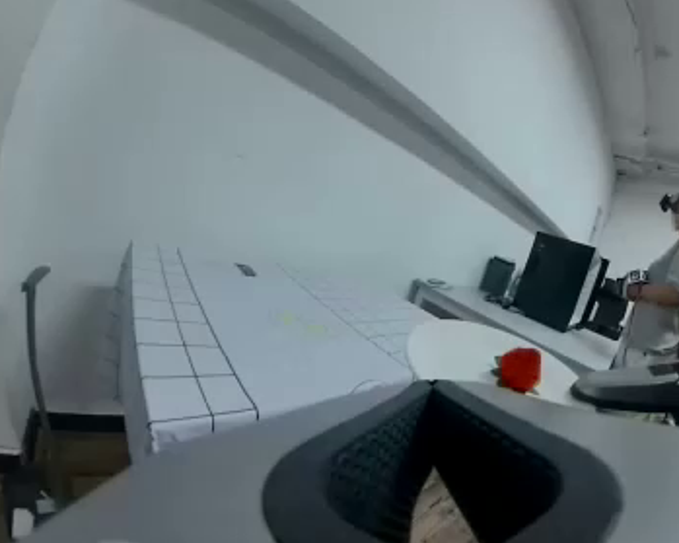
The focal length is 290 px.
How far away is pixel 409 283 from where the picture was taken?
132.7 centimetres

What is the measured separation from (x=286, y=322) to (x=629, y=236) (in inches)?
156.45

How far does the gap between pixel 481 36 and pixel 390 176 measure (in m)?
0.705

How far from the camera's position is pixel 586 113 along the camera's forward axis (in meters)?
1.489

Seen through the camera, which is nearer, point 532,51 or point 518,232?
point 532,51

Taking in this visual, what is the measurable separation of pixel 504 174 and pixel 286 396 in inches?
53.49

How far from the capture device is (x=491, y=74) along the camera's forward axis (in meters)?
0.964

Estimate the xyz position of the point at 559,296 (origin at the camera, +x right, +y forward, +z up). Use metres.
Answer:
(1.007, 1.115, -0.142)

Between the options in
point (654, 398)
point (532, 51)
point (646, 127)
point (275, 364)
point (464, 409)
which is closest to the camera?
point (464, 409)

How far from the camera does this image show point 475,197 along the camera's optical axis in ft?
4.417

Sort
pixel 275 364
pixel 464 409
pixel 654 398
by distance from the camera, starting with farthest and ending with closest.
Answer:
1. pixel 275 364
2. pixel 654 398
3. pixel 464 409

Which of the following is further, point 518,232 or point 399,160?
point 518,232

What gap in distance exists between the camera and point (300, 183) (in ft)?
3.066

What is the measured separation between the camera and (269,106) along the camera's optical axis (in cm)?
80.0

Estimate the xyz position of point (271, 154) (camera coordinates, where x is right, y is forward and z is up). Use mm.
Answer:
(-212, 860, 337)

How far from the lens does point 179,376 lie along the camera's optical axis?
0.352 m

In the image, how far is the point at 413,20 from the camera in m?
0.735

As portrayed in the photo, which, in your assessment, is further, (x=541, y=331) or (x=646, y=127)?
(x=646, y=127)

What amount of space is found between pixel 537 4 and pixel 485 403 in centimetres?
186.6

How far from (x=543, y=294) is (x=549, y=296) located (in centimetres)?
3.2

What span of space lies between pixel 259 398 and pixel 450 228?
47.76 inches

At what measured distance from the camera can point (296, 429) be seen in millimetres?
83

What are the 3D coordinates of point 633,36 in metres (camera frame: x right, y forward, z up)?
(1.881, 0.963, 1.663)
